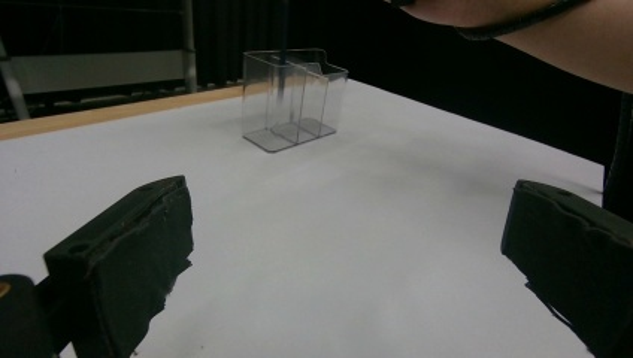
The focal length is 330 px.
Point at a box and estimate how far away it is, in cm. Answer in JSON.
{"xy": [294, 97], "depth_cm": 36.7}
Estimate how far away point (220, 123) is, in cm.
43.7
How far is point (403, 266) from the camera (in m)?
0.26
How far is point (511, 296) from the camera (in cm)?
24.4
